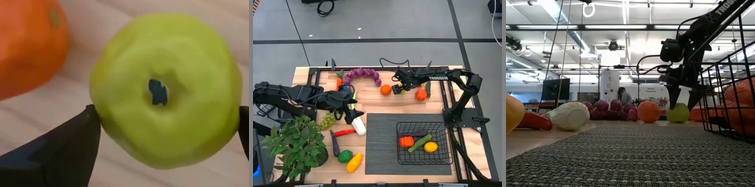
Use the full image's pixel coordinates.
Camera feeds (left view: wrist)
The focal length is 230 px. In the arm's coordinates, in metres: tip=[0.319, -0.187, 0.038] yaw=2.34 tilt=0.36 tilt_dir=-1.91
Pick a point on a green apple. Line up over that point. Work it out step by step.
Green apple: at (165, 89)
Spot straight below the gripper: (172, 114)
Error right in the image ≈ -0.001 m
Error up in the image ≈ 0.013 m
Image right, in the arm's axes = (cos(yaw), sin(yaw)) = (cos(2.34), sin(2.34)) = (-0.696, 0.718)
Image up, in the arm's axes = (-sin(yaw), cos(yaw)) = (-0.718, -0.696)
Move = error right × image right + error up × image up = -0.001 × (-0.696, 0.718) + 0.013 × (-0.718, -0.696) = (-0.009, -0.010) m
Target = tip + move = (0.319, -0.187) + (-0.009, -0.010) = (0.310, -0.197) m
Distance to move = √((-0.009)² + (-0.010)²) = 0.013 m
Lined up to begin with (within 0.02 m)? 0.013 < 0.02, so yes
